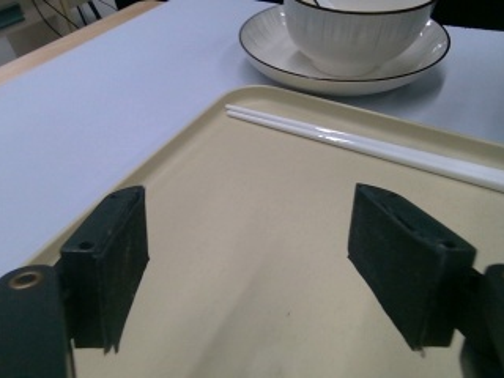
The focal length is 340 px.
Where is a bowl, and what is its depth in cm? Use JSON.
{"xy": [350, 33], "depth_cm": 24.3}
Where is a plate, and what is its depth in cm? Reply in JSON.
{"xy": [391, 74], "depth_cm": 27.2}
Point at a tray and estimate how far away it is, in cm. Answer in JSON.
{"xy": [257, 306], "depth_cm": 16.5}
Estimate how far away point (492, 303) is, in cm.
6.1
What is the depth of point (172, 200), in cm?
21.7
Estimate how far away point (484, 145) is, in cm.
21.5
